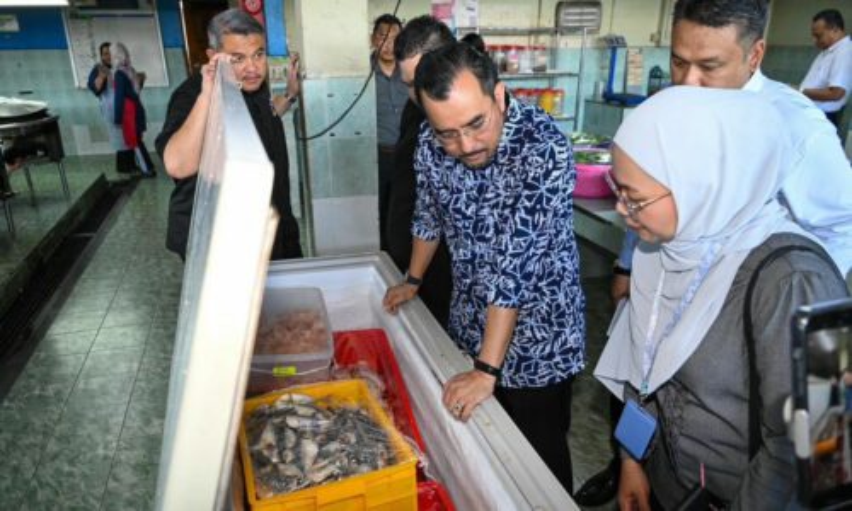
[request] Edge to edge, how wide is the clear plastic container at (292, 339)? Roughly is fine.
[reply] 0.3 m
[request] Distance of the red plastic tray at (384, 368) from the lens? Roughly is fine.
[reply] 1.9 m
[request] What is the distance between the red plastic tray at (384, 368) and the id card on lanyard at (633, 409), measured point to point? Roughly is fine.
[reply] 0.7 m
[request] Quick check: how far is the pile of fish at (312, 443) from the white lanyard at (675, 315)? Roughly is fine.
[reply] 0.8 m
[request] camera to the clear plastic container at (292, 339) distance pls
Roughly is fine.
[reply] 1.9 m
